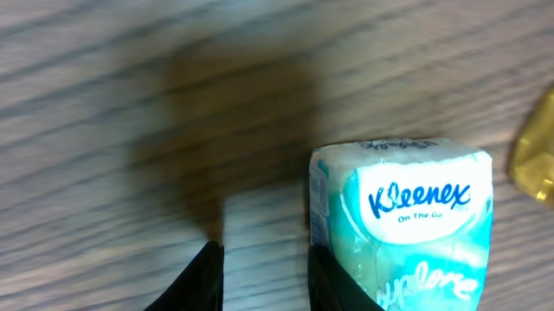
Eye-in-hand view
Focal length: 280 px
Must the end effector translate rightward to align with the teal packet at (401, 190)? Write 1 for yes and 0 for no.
1

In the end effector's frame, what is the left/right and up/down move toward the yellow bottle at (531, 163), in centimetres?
right: 9.9 / up: 2.3

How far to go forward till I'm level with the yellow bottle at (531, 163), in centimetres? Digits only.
2.5

